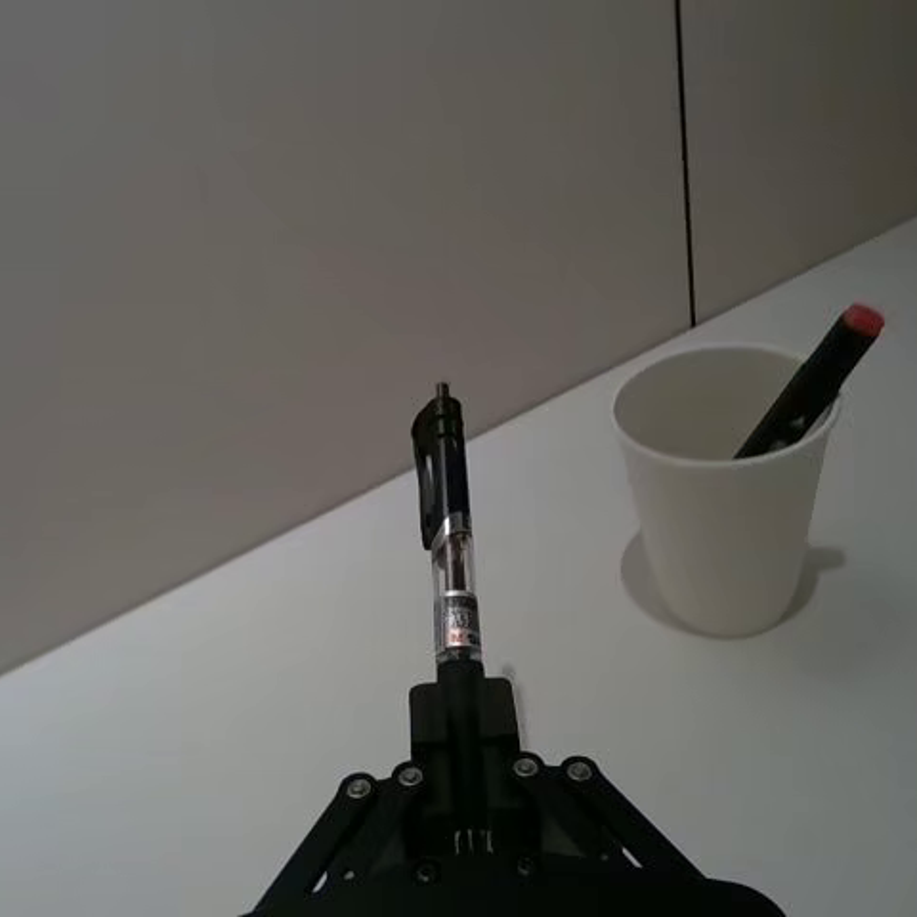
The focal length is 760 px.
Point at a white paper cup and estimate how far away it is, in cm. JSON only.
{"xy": [725, 524], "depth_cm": 29.9}
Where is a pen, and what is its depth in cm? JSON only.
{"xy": [810, 392], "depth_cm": 27.0}
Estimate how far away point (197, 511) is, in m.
0.46
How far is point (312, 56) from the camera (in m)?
0.37
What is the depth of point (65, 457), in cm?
41.1
